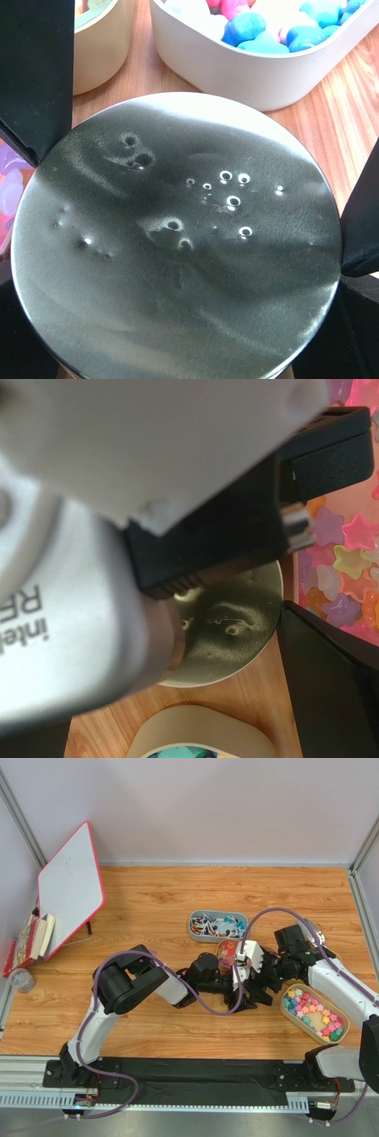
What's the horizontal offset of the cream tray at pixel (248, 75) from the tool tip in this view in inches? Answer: right by 1.2
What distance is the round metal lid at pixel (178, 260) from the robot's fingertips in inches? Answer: 2.9
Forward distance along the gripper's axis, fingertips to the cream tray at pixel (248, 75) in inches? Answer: 2.3
